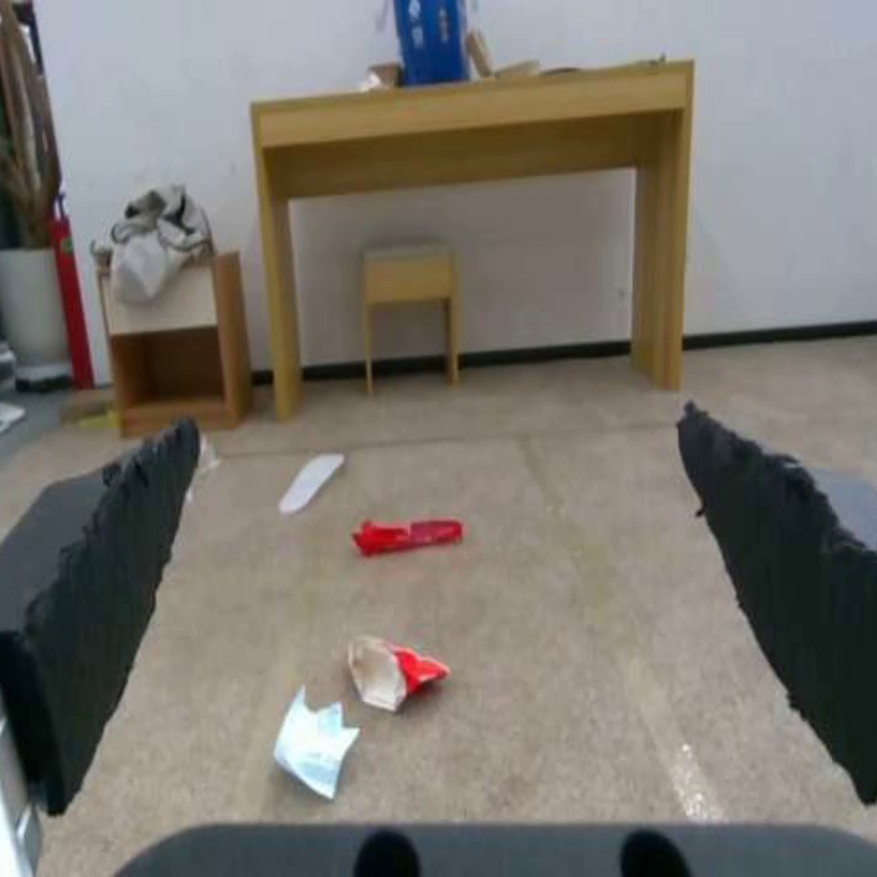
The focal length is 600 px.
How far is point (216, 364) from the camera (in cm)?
223.7
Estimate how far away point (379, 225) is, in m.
2.365
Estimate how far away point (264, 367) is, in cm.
247.9
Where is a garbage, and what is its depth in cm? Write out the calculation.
Pixel: (314, 741)
Edges: (280, 729), (344, 754)
Size in the image = √((344 - 280)² + (754 - 729)²) = 69 px
Physical size ≈ 9.0 cm
Depth = focal length · physical size / size in the image = 600 · 9.0 / 69 = 78.3 cm
